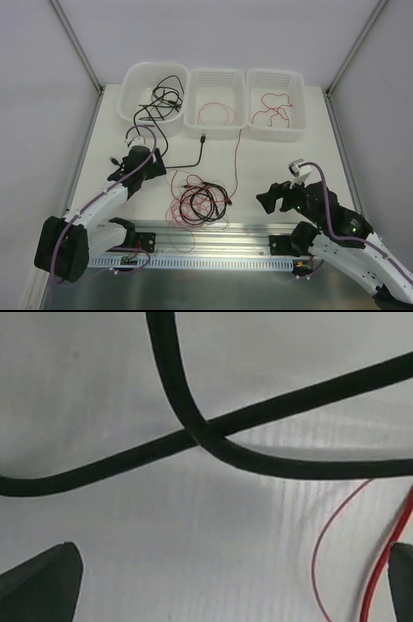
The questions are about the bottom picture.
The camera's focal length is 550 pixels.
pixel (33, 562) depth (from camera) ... 13.0 centimeters
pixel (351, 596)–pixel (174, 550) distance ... 7.5 centimeters
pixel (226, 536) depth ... 20.9 centimeters
